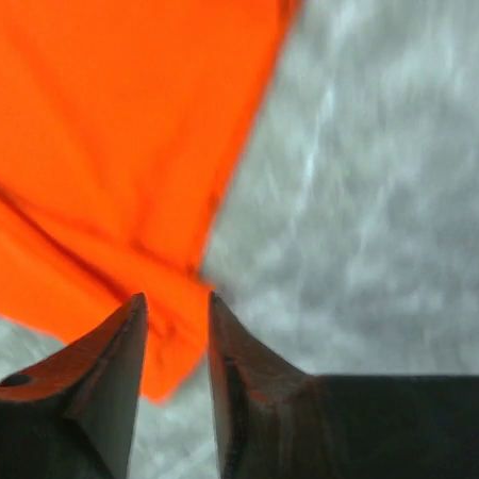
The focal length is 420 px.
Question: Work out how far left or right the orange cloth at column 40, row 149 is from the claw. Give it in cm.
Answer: The TCP must translate sideways to align with the orange cloth at column 40, row 149, by 6.8 cm to the left.

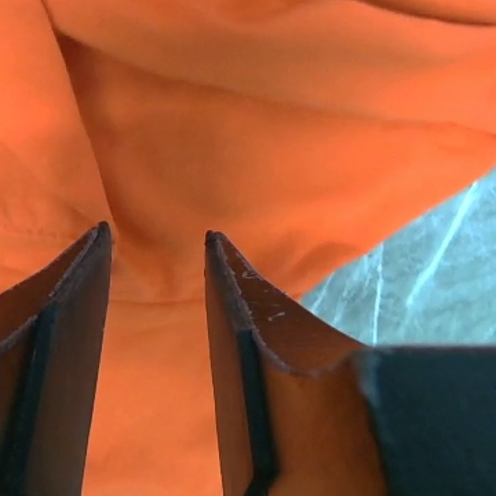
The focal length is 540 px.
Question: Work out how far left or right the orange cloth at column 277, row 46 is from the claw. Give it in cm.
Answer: The TCP must translate sideways to align with the orange cloth at column 277, row 46, by 3.4 cm to the right.

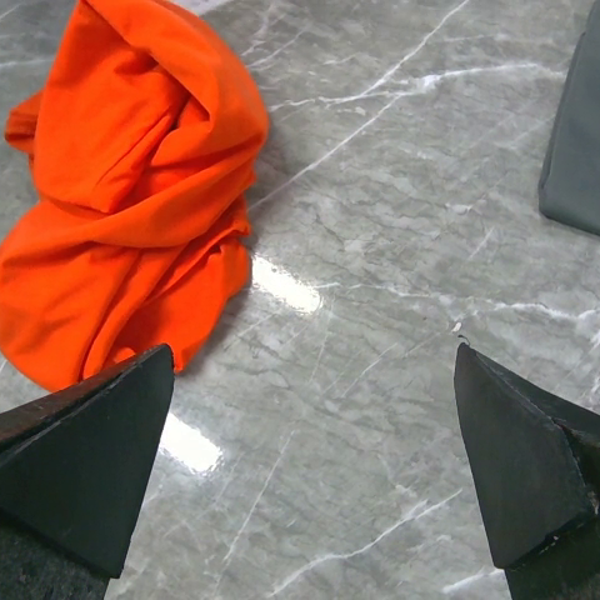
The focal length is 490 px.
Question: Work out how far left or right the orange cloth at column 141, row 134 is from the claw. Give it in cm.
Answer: The TCP must translate sideways to align with the orange cloth at column 141, row 134, by 11.3 cm to the left.

